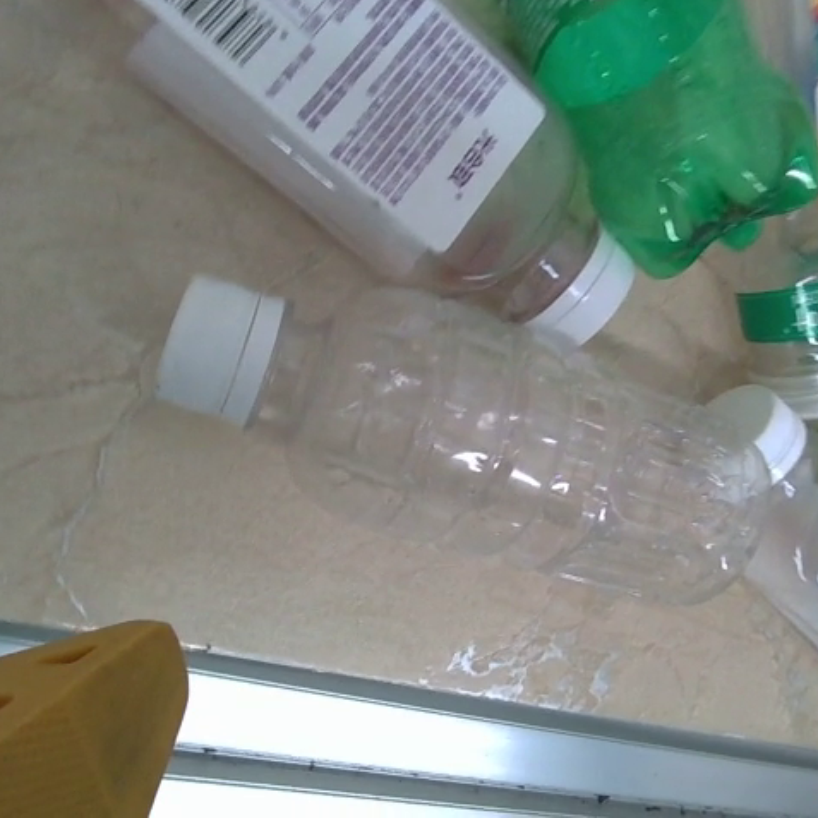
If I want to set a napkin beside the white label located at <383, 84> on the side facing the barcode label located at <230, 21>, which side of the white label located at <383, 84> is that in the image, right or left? left
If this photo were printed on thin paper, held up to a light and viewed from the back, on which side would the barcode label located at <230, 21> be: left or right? right
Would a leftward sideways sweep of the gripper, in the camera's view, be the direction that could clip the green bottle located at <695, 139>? no
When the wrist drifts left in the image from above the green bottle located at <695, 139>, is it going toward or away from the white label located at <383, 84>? toward
